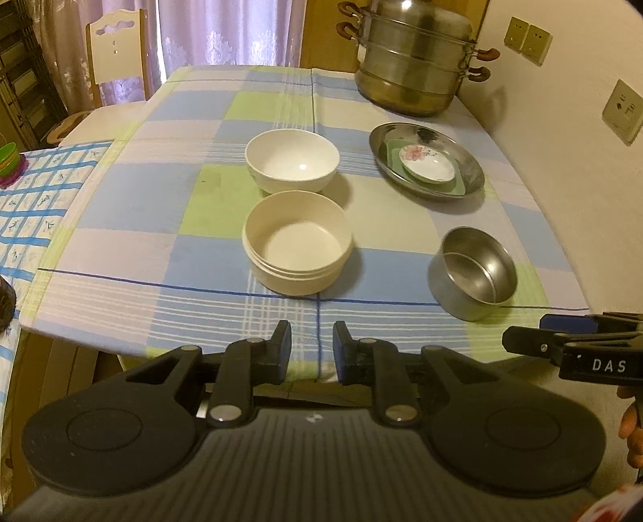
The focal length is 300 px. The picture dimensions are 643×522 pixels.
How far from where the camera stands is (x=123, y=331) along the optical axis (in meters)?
0.27

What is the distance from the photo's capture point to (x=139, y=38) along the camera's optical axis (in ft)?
3.23

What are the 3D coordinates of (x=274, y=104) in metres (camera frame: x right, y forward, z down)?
(-0.084, 0.587, -0.324)

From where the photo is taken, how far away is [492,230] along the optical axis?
0.43 metres

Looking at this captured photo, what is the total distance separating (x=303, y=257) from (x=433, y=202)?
236 mm

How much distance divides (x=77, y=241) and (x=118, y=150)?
0.21 meters

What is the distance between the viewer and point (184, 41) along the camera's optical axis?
50.61 inches

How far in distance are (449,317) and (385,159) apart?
0.920ft

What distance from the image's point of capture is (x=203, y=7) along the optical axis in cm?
112.8

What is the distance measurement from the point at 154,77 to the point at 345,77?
1.34m

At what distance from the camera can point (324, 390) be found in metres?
0.29

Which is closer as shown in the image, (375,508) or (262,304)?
(375,508)

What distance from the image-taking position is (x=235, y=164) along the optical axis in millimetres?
446

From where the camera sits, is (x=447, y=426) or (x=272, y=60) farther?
(x=272, y=60)

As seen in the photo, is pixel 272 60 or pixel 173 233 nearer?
pixel 173 233

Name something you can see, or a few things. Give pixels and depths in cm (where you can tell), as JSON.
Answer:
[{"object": "blue-grid cloth", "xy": [36, 192]}, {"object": "steel bowl", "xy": [473, 273], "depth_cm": 36.4}, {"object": "cream straight-walled bowl", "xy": [298, 242], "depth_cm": 36.8}, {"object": "green square plate", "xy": [458, 187], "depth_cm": 46.5}, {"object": "small white flower saucer", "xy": [427, 161], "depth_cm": 50.0}, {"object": "tall steel steamer pot", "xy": [413, 60], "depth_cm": 50.8}]

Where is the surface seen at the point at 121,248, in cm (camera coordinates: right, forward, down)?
(-24.7, 32.9, -0.7)

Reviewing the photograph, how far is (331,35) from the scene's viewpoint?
2.195 ft
